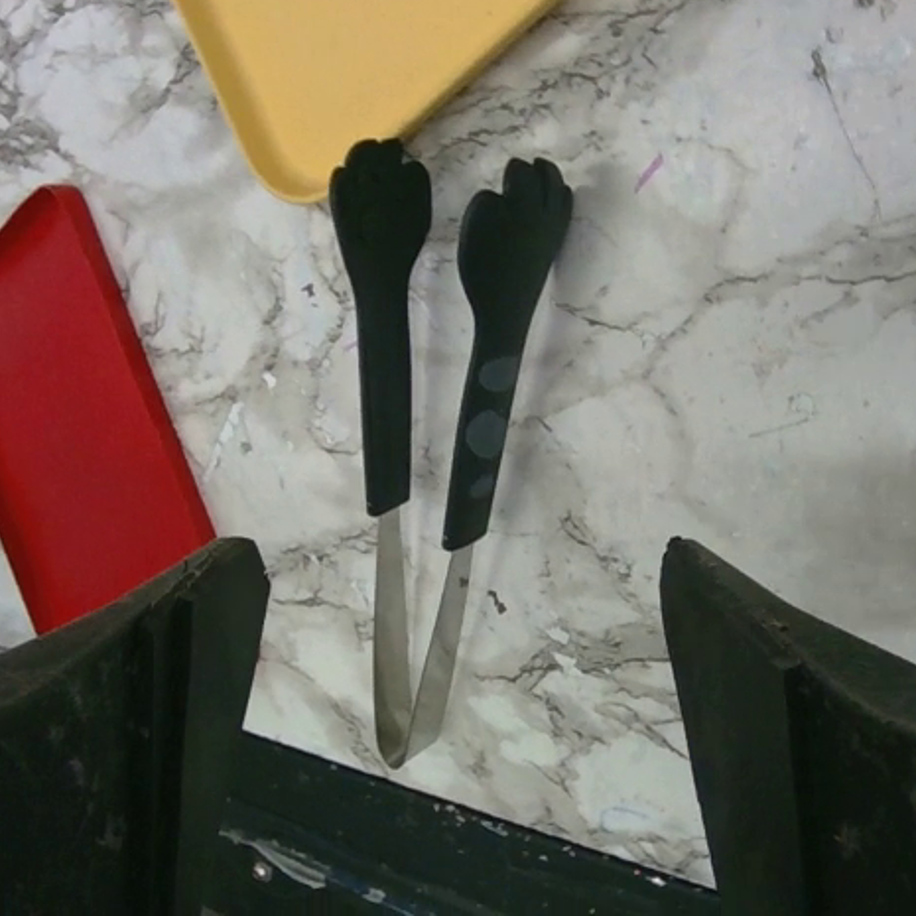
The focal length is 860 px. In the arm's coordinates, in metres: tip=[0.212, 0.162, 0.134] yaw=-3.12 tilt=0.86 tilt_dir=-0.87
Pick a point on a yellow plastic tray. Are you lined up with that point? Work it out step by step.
Yellow plastic tray: pixel (335, 50)
Where the gripper would land if lowered straight down: (727, 430)
Error right in the picture: about -0.141 m
Error up in the picture: about 0.117 m
Picture right, in the arm's axes = (cos(yaw), sin(yaw)) = (cos(-3.12), sin(-3.12)) = (-1.000, -0.022)
Picture up, in the arm's axes = (-sin(yaw), cos(yaw)) = (0.022, -1.000)
Move = error right * picture right + error up * picture up = -0.141 * (-1.000, -0.022) + 0.117 * (0.022, -1.000) = (0.144, -0.114) m
Target = tip + move = (0.212, 0.162) + (0.144, -0.114) = (0.356, 0.048) m
Distance to move = sqrt(0.144^2 + (-0.114)^2) = 0.184 m
Lined up (within 0.02 m)? 0.184 >= 0.02, so no
